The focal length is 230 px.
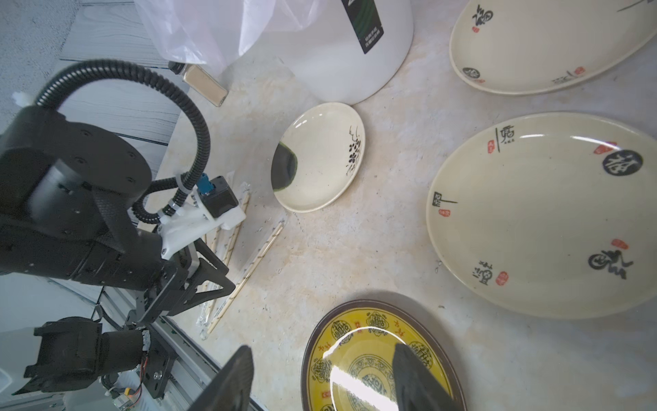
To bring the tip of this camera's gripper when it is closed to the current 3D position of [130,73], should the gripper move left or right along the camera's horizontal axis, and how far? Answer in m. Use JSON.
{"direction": "left", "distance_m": 0.118}

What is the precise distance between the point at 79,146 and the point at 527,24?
38.3cm

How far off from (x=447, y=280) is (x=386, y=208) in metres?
0.089

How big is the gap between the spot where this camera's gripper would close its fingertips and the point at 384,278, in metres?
0.155

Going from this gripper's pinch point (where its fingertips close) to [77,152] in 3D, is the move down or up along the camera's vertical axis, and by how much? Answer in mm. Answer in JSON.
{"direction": "up", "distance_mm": 89}

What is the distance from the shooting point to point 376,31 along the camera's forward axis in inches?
9.50

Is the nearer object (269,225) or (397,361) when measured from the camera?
(397,361)

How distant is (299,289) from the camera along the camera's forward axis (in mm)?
287

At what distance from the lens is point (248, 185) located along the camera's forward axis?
39.1cm

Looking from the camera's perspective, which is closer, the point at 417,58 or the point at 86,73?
the point at 86,73

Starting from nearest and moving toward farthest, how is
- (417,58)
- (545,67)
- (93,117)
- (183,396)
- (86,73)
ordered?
(86,73)
(545,67)
(417,58)
(183,396)
(93,117)

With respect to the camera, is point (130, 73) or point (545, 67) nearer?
point (130, 73)

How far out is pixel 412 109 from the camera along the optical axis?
0.267 metres

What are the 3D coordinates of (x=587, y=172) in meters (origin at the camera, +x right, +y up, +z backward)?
(0.198, 0.032, -0.173)

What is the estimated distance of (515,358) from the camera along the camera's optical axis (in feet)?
0.566

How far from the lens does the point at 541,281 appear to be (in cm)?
17.2

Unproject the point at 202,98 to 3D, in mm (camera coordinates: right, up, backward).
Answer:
(-305, 281, -576)

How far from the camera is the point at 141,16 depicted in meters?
0.185

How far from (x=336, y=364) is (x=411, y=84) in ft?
1.003

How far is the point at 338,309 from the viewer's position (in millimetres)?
238

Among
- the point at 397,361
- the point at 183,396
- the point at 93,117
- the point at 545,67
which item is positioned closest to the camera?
the point at 397,361

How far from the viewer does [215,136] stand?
0.493 m

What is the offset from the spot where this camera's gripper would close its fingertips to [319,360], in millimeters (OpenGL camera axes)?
(-6, -87, -145)

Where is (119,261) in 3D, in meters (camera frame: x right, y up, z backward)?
(-0.180, -0.035, -0.202)

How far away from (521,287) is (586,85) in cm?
16.4

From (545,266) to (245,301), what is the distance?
330mm

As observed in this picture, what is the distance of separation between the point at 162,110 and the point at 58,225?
0.607 metres
